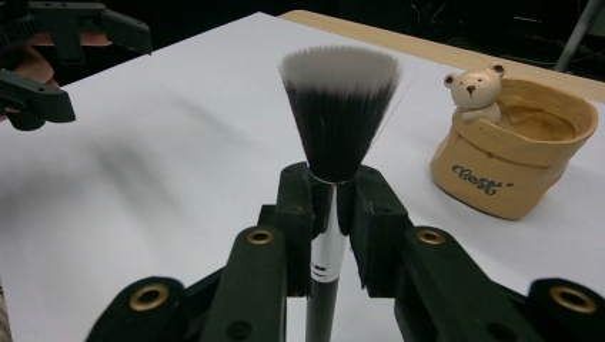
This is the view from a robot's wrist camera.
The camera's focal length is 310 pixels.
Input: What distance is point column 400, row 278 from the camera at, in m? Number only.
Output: 0.073
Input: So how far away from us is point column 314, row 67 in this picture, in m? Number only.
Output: 0.066
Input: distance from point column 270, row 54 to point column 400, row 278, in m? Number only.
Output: 0.462
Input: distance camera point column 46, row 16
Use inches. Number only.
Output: 9.0
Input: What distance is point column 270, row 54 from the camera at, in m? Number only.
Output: 0.481
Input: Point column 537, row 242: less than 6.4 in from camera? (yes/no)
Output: no
